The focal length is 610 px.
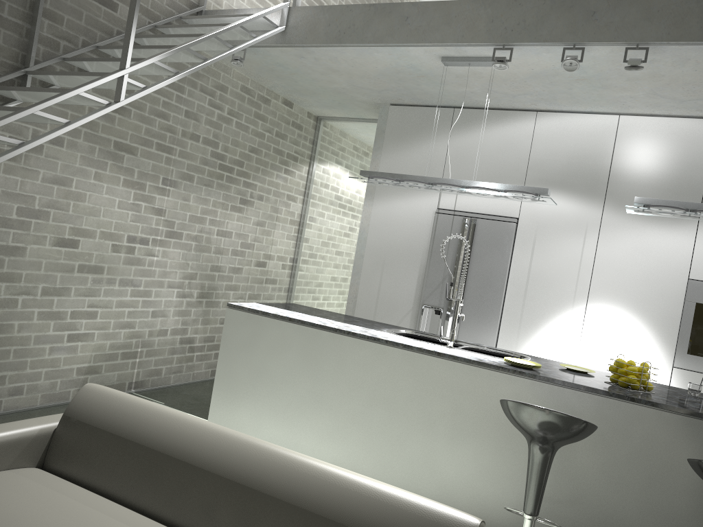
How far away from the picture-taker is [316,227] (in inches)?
276

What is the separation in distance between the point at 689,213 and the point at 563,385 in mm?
1311

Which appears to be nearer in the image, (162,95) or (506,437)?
(506,437)

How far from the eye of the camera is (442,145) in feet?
18.8

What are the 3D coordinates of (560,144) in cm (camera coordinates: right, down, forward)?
(180, -103, 524)

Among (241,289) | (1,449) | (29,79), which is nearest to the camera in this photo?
(1,449)

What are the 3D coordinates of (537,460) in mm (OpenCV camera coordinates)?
(884, 940, 2900)

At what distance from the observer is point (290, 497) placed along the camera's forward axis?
2083 millimetres

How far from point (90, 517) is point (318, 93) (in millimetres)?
4757

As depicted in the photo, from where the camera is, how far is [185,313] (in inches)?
221

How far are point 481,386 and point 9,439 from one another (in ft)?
7.79

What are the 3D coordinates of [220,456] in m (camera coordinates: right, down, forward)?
(-0.49, 0.71, 2.25)

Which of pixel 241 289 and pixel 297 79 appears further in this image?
pixel 241 289

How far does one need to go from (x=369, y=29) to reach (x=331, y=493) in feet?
11.3

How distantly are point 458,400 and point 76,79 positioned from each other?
302 cm

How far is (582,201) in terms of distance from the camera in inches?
202

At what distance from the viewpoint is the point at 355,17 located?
4.49m

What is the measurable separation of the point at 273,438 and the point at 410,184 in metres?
2.01

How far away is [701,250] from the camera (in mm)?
4722

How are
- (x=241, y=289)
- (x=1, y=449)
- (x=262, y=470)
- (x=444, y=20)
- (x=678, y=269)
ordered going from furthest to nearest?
1. (x=241, y=289)
2. (x=678, y=269)
3. (x=444, y=20)
4. (x=1, y=449)
5. (x=262, y=470)

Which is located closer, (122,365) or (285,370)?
(285,370)

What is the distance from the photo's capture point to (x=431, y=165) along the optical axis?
5.75 m

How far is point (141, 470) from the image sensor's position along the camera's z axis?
2340 millimetres
